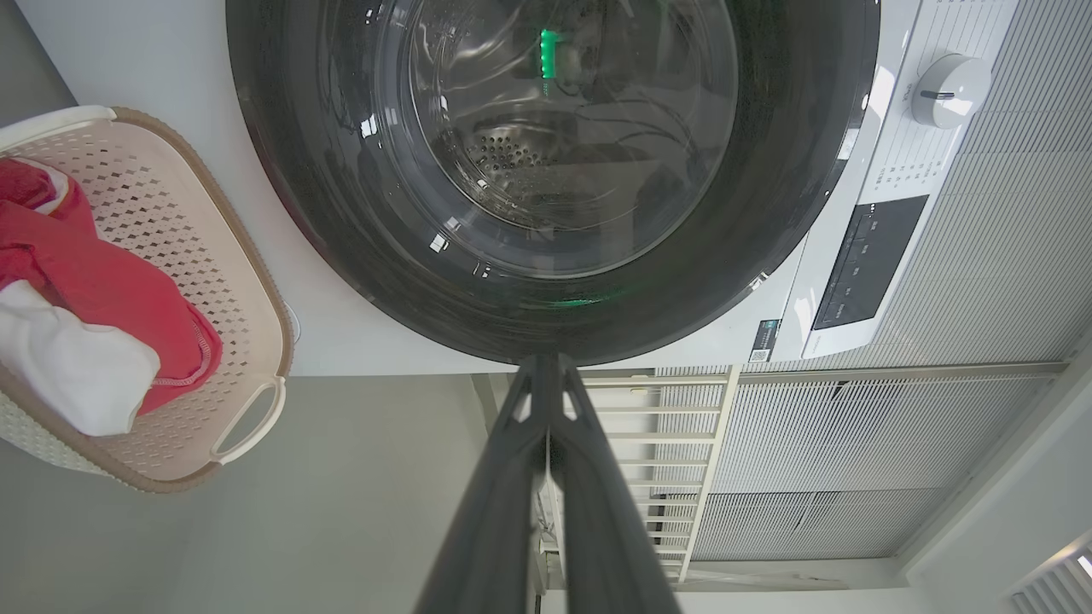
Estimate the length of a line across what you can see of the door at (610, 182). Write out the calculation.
Actual size ≈ 44.7 cm
Opposite edges: (270, 182), (827, 182)
Size in pixels = 827 − 270 = 557 px
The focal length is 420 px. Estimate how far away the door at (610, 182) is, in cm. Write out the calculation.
Depth = focal length × actual size / size in pixels = 420 × 44.7 / 557 = 33.7 cm
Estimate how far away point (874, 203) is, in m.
0.384
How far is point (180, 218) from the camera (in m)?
0.387
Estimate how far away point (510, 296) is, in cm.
42.3
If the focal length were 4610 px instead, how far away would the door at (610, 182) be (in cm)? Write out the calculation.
Depth = focal length × actual size / size in pixels = 4610 × 44.7 / 557 = 370.0 cm
